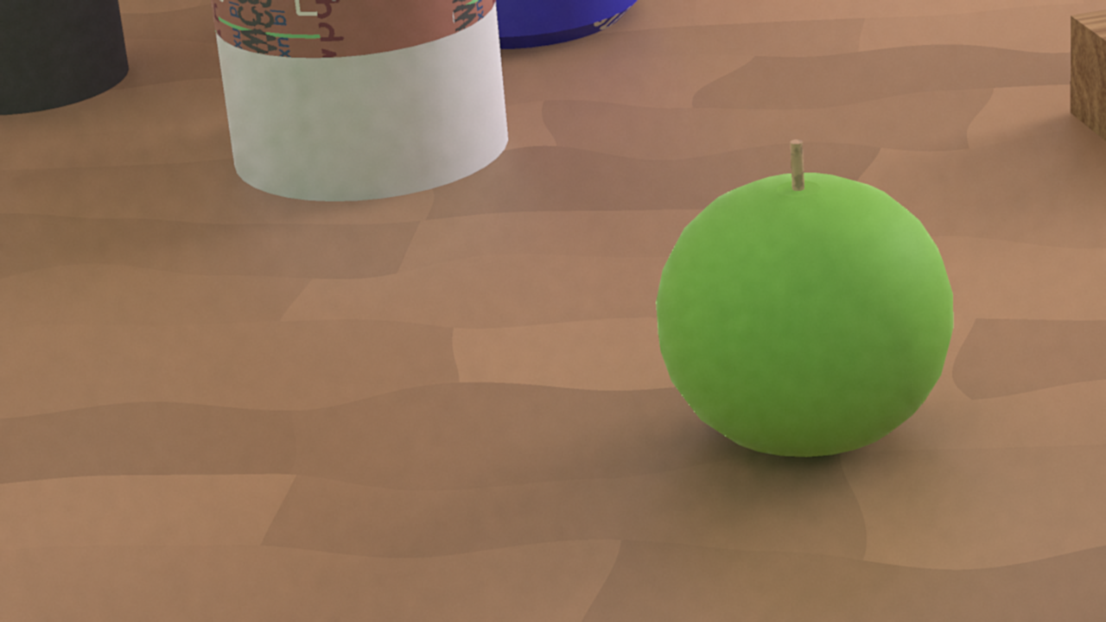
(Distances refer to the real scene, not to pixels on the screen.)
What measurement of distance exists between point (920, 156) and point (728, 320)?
0.190 meters

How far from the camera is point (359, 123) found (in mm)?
688

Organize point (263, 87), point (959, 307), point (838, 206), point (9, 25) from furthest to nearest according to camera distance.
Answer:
point (9, 25)
point (263, 87)
point (959, 307)
point (838, 206)

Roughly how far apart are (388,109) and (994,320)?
0.579 feet

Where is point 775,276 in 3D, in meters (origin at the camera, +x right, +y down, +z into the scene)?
(0.044, -0.007, 0.517)

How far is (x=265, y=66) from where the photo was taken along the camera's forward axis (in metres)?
0.689

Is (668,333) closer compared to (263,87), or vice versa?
(668,333)

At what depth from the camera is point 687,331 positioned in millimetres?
528

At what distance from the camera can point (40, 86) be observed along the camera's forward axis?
2.555 feet

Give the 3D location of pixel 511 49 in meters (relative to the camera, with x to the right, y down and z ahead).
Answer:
(-0.013, -0.079, 0.798)

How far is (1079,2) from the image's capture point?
796 millimetres

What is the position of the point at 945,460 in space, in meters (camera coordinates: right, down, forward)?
(0.080, 0.031, 0.541)

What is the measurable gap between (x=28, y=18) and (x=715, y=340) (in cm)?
32.2

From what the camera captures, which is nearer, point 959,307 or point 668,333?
point 668,333

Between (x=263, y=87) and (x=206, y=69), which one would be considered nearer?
(x=263, y=87)

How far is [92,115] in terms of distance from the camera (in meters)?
0.775

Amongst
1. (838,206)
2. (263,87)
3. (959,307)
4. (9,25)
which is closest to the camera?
(838,206)

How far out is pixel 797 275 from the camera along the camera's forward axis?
1.692 feet

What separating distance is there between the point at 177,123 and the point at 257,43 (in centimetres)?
8.3

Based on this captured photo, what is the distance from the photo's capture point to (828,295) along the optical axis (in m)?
0.515

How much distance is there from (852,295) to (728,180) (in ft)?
0.581

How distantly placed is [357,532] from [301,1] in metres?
0.190

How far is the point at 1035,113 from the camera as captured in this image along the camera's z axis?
715 mm
